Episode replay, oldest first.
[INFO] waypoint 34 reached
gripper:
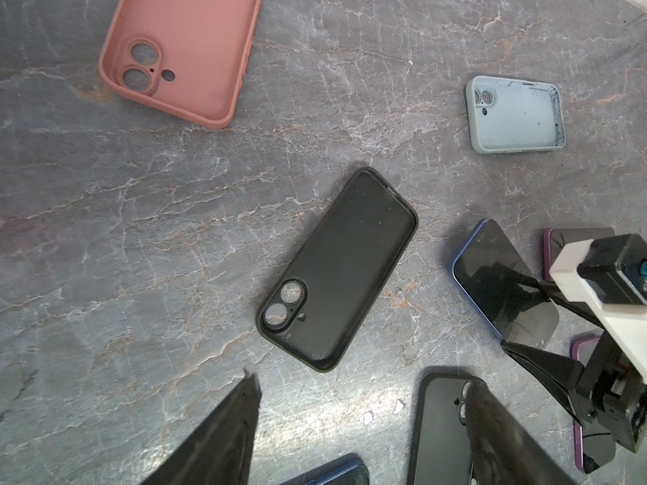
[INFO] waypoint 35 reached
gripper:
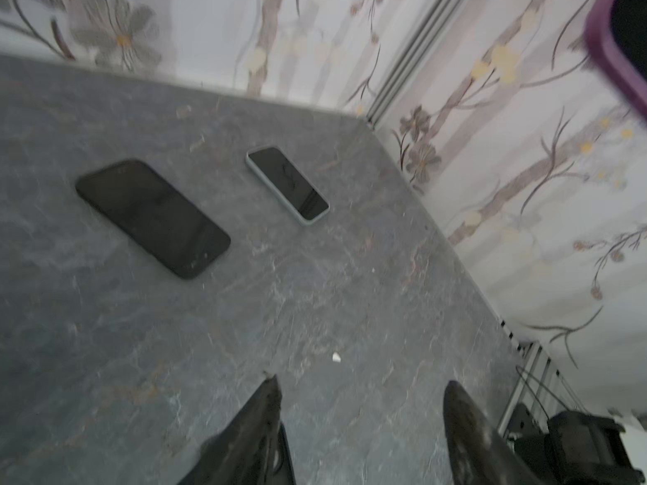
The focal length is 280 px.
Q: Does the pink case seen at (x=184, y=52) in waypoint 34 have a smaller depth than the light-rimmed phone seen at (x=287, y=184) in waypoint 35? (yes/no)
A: yes
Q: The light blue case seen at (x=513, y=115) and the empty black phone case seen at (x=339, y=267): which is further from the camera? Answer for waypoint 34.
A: light blue case
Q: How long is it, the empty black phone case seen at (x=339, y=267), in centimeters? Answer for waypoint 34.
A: 15.4
